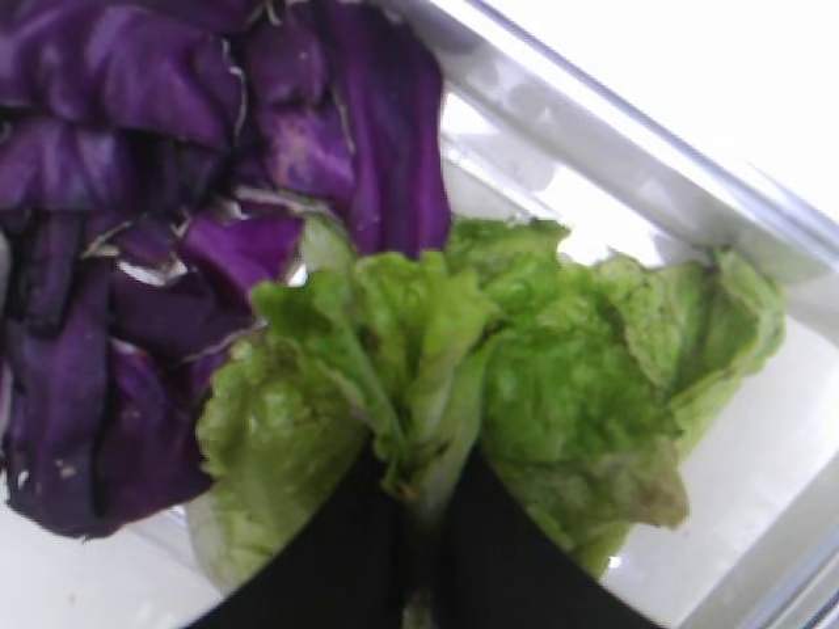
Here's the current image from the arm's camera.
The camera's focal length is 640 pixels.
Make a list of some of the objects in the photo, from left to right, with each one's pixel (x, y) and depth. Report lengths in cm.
1. purple cabbage: [46, 163]; 11.2 cm
2. purple cabbage: [49, 273]; 12.2 cm
3. purple cabbage: [60, 397]; 12.3 cm
4. purple cabbage: [126, 67]; 10.7 cm
5. purple cabbage: [144, 241]; 12.8 cm
6. purple cabbage: [148, 457]; 11.8 cm
7. purple cabbage: [177, 321]; 12.4 cm
8. purple cabbage: [239, 256]; 12.1 cm
9. purple cabbage: [285, 63]; 11.2 cm
10. purple cabbage: [308, 152]; 11.8 cm
11. purple cabbage: [388, 85]; 11.2 cm

